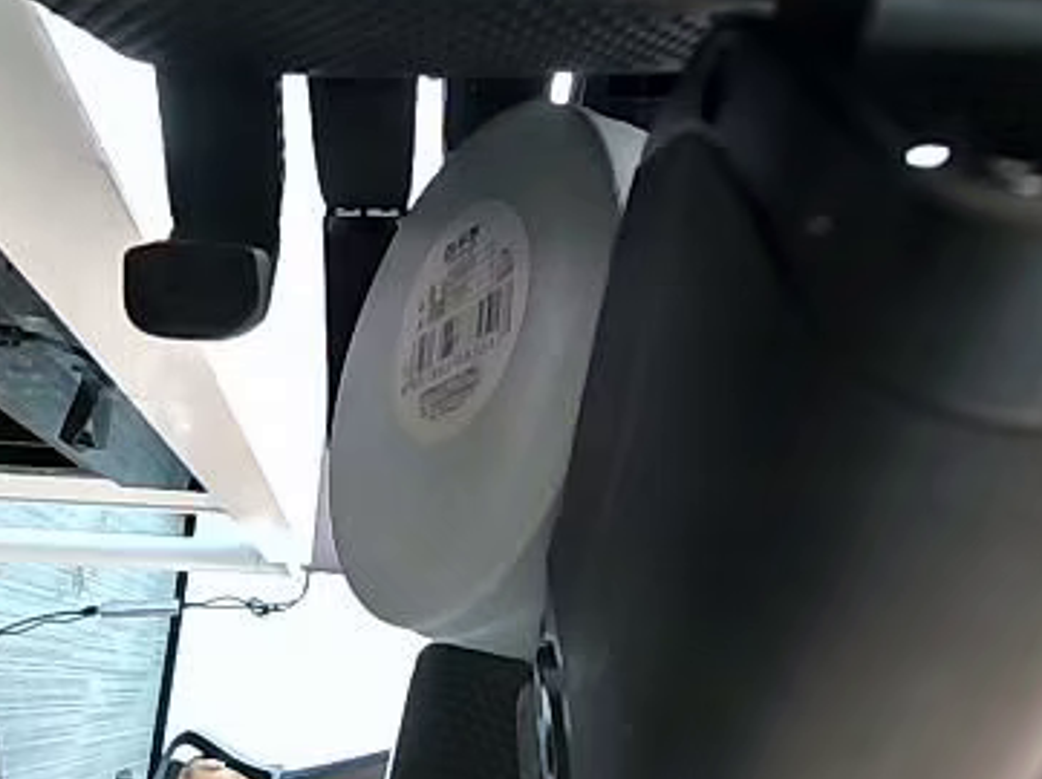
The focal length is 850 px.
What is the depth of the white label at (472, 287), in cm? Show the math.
Real size ≈ 2.8 cm
Opposite edges: (421, 440), (501, 202)
Size in the image = √((501 - 421)² + (440 - 202)²) = 251 px
Distance = focal length × real size / size in the image = 850 × 2.8 / 251 = 9.5 cm
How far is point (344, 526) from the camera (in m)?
0.11
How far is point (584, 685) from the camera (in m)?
0.07
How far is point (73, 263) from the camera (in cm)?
22.5
